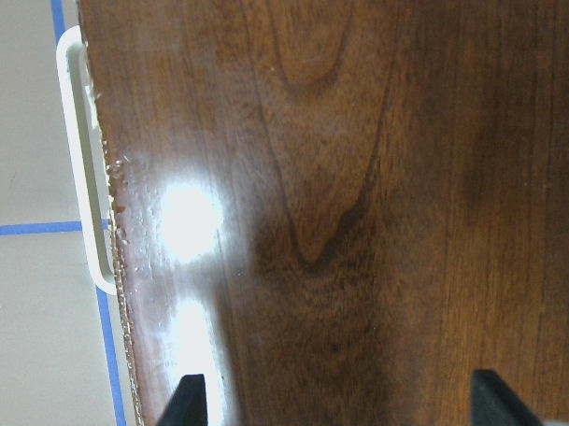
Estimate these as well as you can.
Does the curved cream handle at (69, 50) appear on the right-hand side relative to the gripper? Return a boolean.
false
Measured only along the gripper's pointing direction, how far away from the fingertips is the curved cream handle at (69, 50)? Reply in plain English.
Along where the gripper points, the separation between its tips and the curved cream handle at (69, 50) is 0.114 m.
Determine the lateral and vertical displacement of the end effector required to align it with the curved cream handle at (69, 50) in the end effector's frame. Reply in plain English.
The alignment correction needed for the curved cream handle at (69, 50) in the end effector's frame is 0.152 m to the left and 0.150 m up.
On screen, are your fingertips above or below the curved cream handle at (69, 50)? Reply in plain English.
In the photo, the fingertips are below the curved cream handle at (69, 50).
